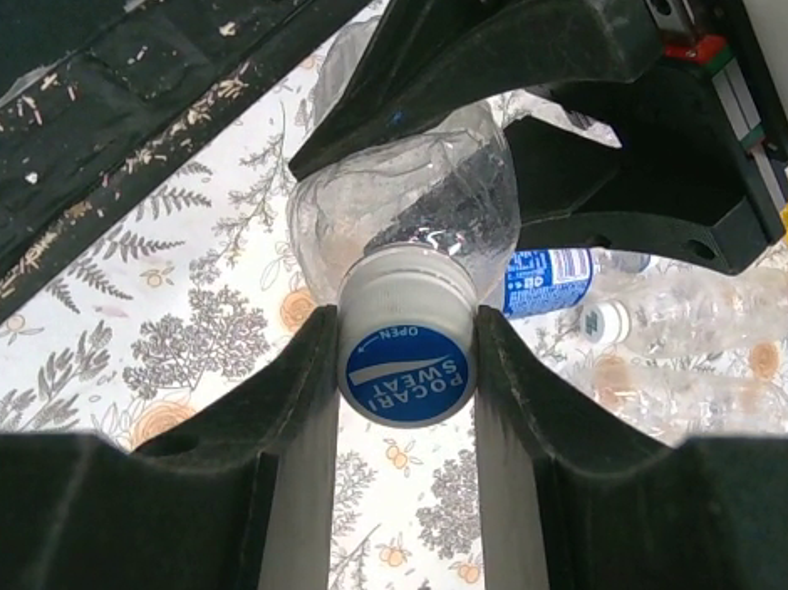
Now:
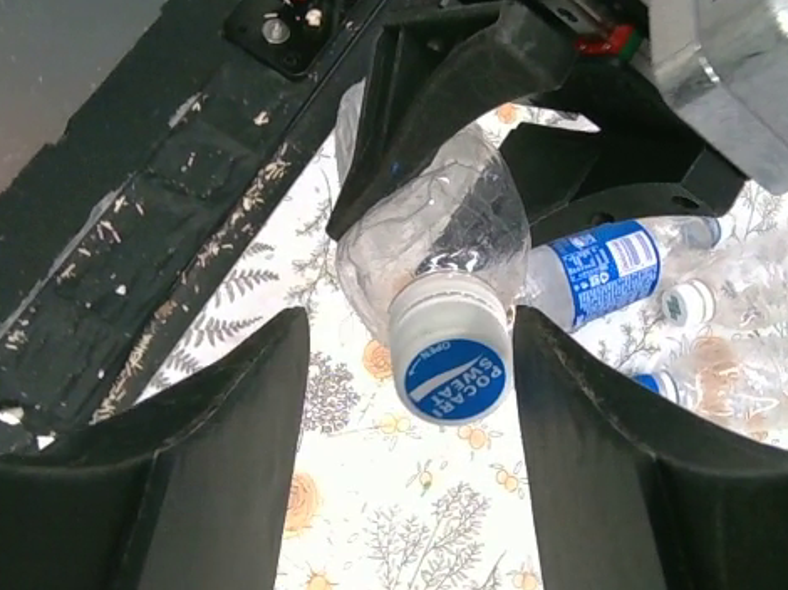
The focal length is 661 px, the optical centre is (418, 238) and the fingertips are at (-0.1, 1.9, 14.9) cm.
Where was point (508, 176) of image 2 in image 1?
[511, 166]
